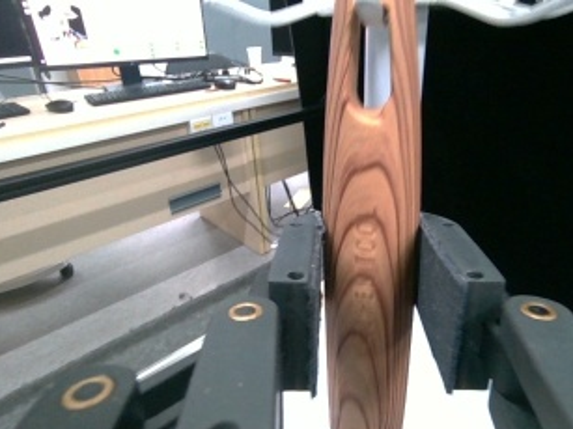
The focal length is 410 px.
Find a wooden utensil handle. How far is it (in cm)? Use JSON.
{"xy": [372, 135], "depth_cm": 9.1}
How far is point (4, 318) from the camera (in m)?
1.551
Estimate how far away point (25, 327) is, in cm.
150.1
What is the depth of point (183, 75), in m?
1.753
